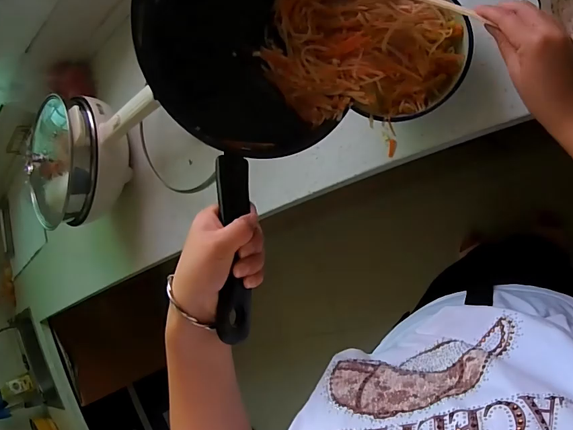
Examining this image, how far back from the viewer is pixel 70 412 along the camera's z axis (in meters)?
1.57

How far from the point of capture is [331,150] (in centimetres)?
58.2

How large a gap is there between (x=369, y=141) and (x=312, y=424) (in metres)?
0.38

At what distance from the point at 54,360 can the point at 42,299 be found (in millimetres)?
325

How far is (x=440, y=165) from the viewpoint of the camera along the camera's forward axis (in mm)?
1184

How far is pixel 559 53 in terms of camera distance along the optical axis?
24.5 centimetres

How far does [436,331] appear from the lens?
0.37m

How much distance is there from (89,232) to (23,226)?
76.0 centimetres

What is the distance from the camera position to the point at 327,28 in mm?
454

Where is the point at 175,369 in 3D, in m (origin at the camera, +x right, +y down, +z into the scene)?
(-0.107, 0.135, 0.353)

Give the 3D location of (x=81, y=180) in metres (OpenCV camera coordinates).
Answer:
(-0.413, -0.073, 0.758)

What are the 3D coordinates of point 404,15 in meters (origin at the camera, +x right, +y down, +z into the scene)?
(0.123, -0.232, 0.426)

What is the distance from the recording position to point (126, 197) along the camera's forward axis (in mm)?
927

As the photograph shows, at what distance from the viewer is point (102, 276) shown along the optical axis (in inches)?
42.51

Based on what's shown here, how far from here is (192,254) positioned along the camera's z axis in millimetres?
334
